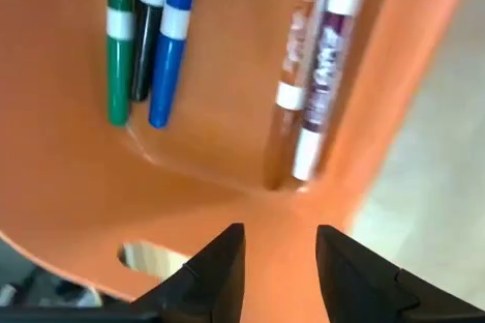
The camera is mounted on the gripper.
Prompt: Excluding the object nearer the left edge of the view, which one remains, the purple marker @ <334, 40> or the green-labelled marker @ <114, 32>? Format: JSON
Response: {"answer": "the purple marker"}

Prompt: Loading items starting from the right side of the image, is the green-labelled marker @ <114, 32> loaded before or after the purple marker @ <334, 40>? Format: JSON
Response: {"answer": "after"}

